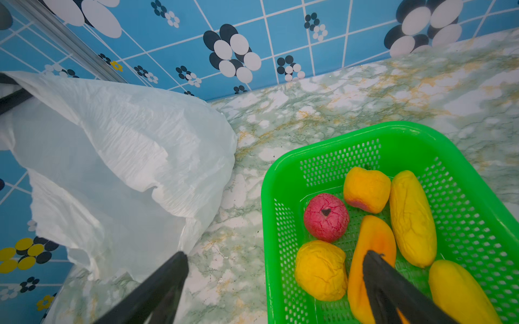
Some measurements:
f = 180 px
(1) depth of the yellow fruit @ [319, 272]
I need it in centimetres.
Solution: About 23.1 cm.
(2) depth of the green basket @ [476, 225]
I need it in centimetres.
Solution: About 20.1 cm.
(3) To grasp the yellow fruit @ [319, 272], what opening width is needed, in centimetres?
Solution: About 6.4 cm.
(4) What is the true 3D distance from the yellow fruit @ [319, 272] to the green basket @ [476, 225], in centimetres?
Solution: About 18.2 cm.
